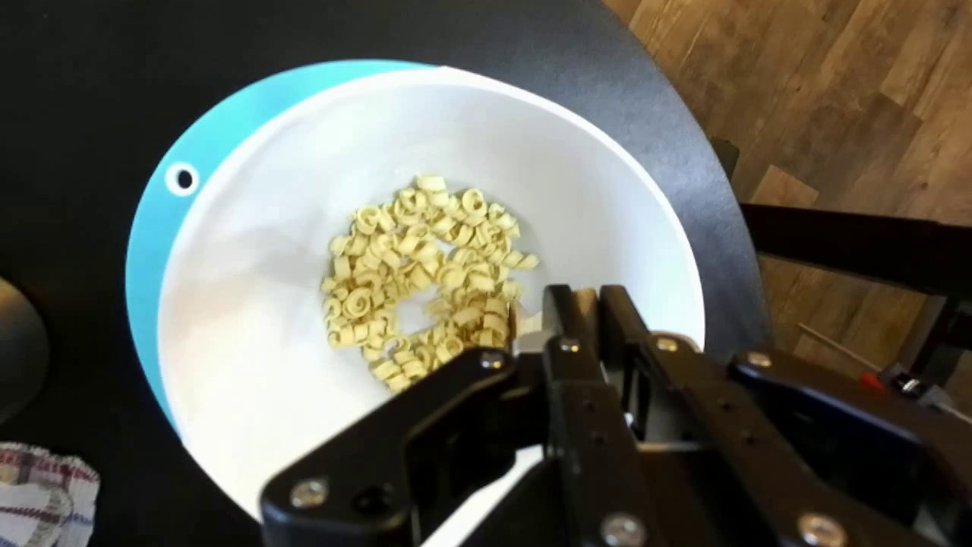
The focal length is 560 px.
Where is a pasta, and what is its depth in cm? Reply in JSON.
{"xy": [410, 267], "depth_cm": 42.2}
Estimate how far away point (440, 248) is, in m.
0.431
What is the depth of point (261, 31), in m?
0.401
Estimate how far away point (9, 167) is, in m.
0.391
